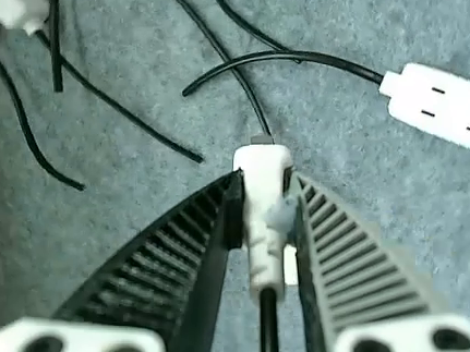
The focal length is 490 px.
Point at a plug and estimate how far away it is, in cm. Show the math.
Pixel: (448, 106)
Edge pixels: (430, 133), (451, 75)
Size in pixels = √((451 − 430)² + (133 − 75)²) = 62 px
Physical size ≈ 2.9 cm
Distance from the camera = focal length × physical size / size in pixels = 490 × 2.9 / 62 = 22.9 cm
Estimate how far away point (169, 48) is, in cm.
29.2
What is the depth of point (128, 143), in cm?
32.1
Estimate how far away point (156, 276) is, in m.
0.09
